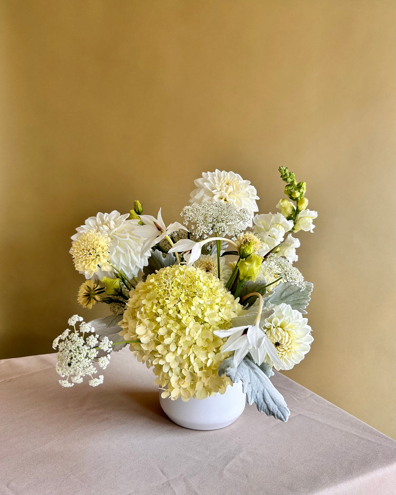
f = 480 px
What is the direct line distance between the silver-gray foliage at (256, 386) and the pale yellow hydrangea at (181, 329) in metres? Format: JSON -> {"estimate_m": 0.130}
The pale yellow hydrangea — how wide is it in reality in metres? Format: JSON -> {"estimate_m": 0.169}
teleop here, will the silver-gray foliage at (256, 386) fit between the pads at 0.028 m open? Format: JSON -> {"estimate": false}
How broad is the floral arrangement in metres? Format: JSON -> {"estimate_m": 0.378}
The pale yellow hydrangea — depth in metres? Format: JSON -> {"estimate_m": 0.680}
